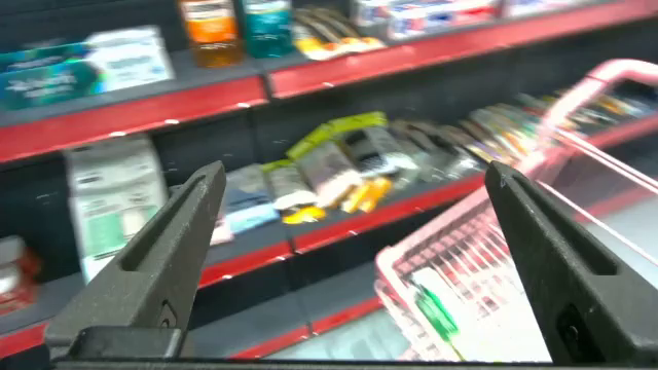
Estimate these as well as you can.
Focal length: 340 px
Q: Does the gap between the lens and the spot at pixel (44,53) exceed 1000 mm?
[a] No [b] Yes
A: a
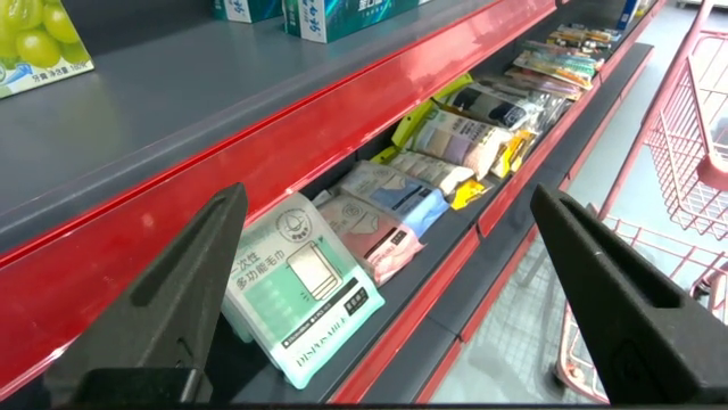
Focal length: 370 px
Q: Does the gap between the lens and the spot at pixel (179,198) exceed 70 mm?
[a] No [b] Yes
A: b
